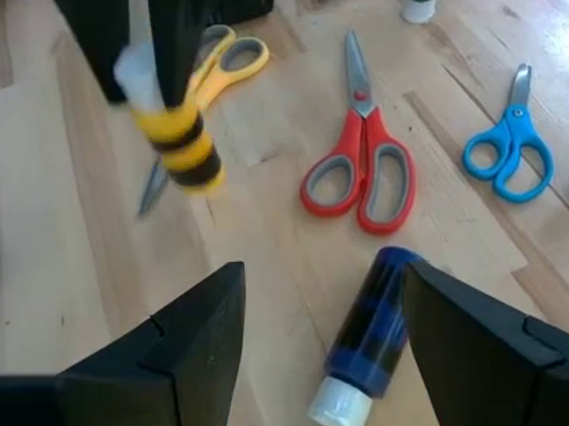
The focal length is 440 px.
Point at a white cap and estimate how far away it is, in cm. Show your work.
Pixel: (341, 407)
Opposite edges: (316, 396), (365, 420)
Size in the image = √((365 − 316)² + (420 − 396)²) = 55 px
True size ≈ 2.5 cm
Distance from the camera = focal length × true size / size in the image = 440 × 2.5 / 55 = 20.0 cm
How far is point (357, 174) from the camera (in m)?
0.296
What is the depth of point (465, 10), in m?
0.382
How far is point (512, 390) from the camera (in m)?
0.063
